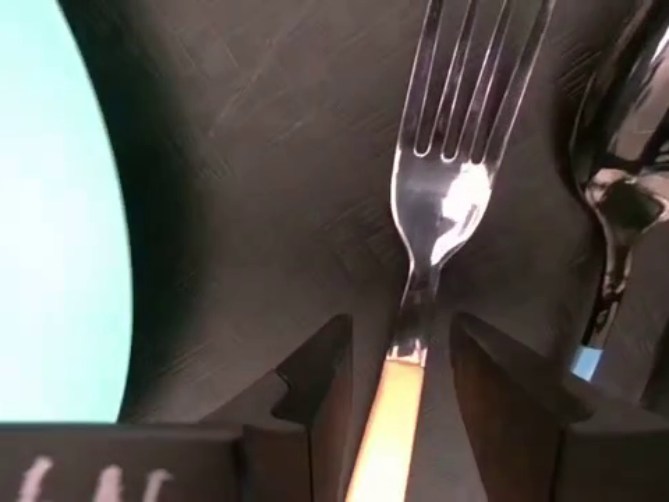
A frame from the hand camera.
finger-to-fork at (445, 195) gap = 3 cm.
